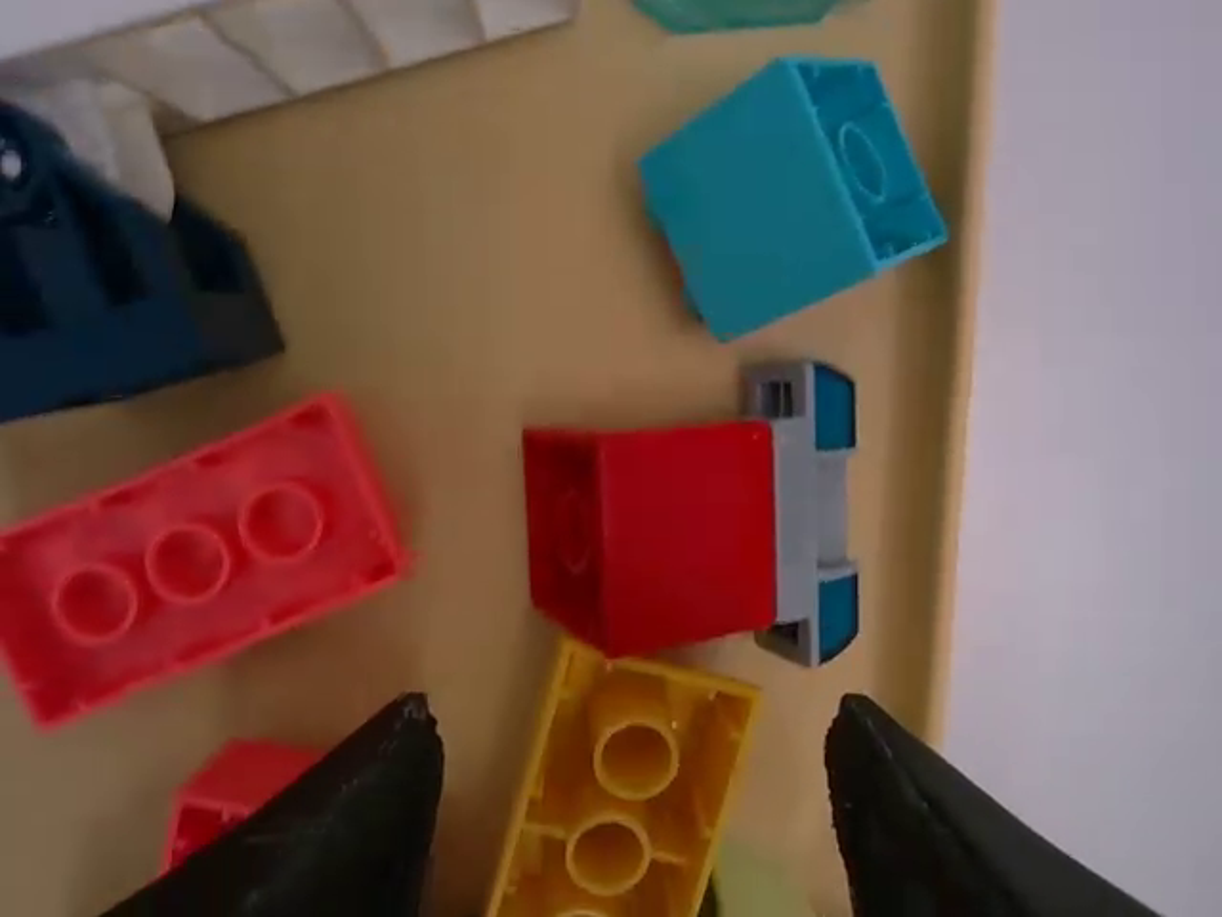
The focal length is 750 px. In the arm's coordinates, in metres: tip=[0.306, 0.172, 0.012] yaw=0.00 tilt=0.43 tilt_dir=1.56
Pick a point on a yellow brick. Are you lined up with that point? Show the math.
Yellow brick: at (634, 755)
Spot straight below the gripper: (630, 684)
Error right in the image ~ 0.000 m
Error up in the image ~ -0.012 m
Image right, in the arm's axes = (cos(yaw), sin(yaw)) = (cos(0.00), sin(0.00)) = (1.000, 0.000)
Image up, in the arm's axes = (-sin(yaw), cos(yaw)) = (0.000, 1.000)
Move = error right * image right + error up * image up = 0.000 * (1.000, 0.000) + (-0.012) * (0.000, 1.000) = (0.000, -0.012) m
Target = tip + move = (0.306, 0.172) + (0.000, -0.012) = (0.306, 0.160) m
Length of the move = sqrt(0.000**2 + (-0.012)**2) = 0.012 m
Lined up (within 0.02 m)? 0.012 < 0.02, so yes
